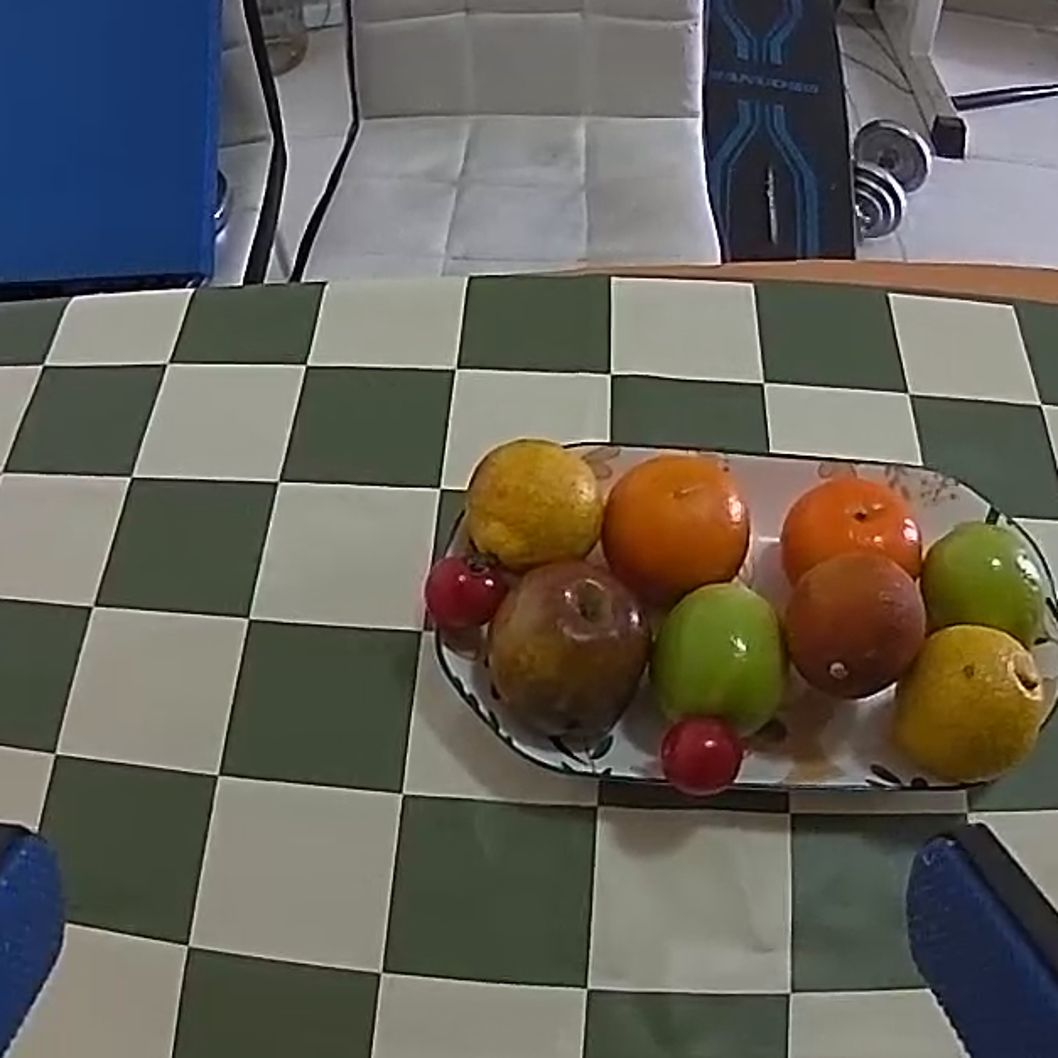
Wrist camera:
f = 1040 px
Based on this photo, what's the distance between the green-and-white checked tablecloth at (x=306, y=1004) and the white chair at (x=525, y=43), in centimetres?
101.5 centimetres.

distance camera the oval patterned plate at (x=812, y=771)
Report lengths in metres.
0.392 metres.

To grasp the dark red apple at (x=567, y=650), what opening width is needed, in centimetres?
6.2 centimetres.

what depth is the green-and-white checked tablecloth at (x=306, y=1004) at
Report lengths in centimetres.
37.3 centimetres.

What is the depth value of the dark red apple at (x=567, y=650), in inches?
14.9 inches.

